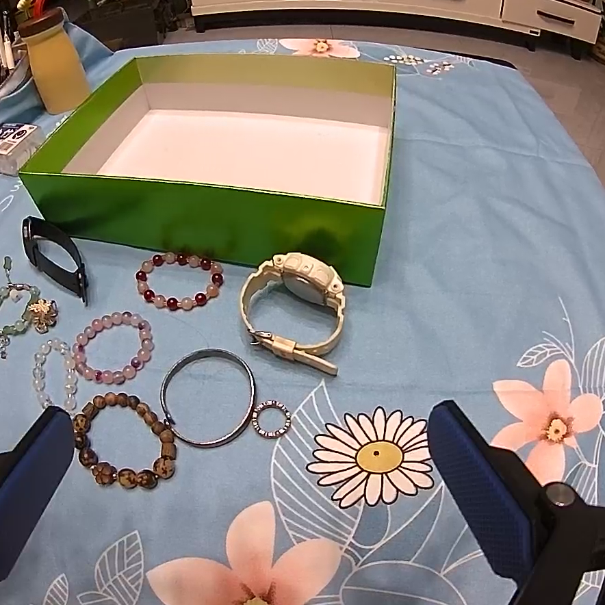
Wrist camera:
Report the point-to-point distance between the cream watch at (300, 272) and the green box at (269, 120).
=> 9 inches
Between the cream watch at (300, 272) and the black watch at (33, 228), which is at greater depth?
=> the black watch
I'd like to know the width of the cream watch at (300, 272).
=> 3 inches
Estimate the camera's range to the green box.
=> 16 inches
